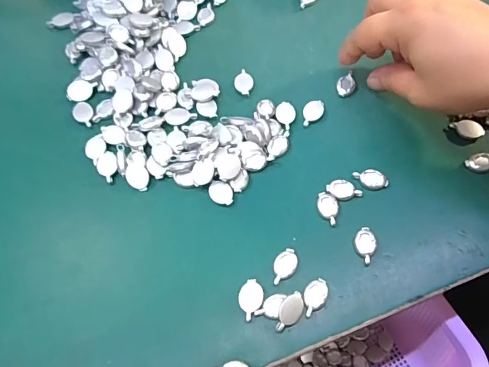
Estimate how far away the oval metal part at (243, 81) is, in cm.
30.5
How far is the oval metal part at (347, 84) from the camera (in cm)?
30.3
